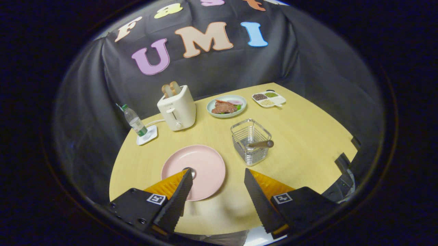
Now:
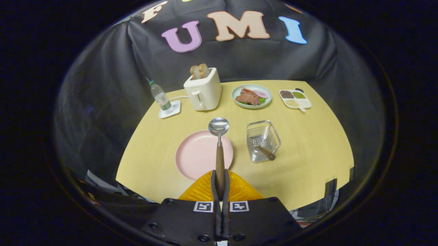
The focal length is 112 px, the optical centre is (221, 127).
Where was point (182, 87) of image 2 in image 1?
[156, 111]
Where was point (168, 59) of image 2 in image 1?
[139, 83]
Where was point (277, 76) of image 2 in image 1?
[245, 84]
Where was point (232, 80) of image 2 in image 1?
[204, 97]
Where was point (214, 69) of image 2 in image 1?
[185, 86]
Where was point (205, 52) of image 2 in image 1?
[174, 72]
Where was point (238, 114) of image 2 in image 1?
[218, 125]
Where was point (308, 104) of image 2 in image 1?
[282, 100]
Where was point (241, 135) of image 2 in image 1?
[227, 144]
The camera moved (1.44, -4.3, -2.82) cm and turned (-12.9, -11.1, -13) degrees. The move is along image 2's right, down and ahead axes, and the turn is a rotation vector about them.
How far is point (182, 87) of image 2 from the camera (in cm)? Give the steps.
In image 1: (156, 111)
Lens distortion: too large to triangulate
Depth ≈ 86.2 cm
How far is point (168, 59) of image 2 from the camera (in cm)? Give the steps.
In image 1: (139, 83)
Lens distortion: too large to triangulate
Depth ≈ 63.1 cm
